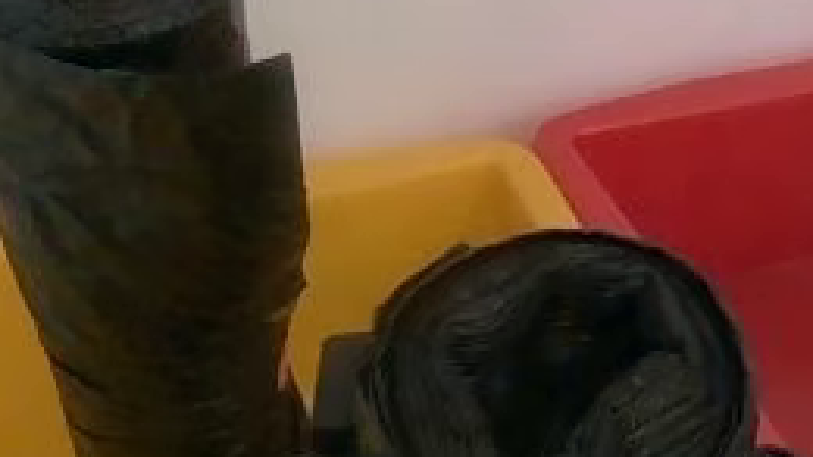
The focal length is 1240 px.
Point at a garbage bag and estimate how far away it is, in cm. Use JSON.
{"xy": [136, 151], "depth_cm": 19.1}
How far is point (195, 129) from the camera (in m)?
0.192
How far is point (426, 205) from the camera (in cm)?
32.6
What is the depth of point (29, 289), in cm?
21.7
